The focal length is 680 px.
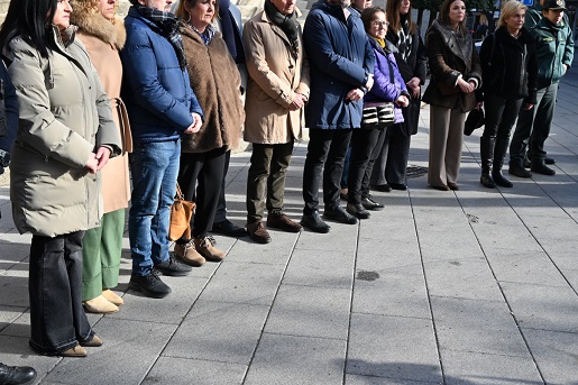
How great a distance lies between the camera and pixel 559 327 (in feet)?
13.4

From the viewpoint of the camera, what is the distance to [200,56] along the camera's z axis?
4676 mm

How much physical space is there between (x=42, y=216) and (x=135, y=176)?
3.73ft

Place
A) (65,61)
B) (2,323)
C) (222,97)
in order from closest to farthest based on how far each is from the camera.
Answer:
1. (65,61)
2. (2,323)
3. (222,97)

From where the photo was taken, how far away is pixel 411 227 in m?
6.09

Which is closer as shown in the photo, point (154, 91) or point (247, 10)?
point (154, 91)

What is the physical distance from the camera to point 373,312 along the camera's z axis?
13.7ft

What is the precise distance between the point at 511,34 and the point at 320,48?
9.27ft

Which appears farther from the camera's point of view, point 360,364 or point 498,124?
point 498,124

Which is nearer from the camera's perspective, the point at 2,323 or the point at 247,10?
the point at 2,323

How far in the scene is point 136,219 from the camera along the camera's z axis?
4.33 meters

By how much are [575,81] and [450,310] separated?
2196 centimetres

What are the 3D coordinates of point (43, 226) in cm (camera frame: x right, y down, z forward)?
(-117, 16, 320)

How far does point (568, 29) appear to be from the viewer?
8.38m

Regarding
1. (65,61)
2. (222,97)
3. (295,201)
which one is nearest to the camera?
(65,61)

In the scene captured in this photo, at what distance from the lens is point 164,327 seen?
12.8 feet

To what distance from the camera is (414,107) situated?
7280mm

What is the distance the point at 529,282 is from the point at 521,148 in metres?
3.75

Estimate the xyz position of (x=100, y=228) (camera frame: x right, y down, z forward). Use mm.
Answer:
(-1078, 205, 3849)

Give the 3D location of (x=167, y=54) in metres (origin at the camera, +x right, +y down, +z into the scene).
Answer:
(-0.76, -0.87, 4.21)

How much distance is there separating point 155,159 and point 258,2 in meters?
10.5

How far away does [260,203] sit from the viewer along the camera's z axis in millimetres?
5627

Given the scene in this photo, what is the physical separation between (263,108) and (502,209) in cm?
279
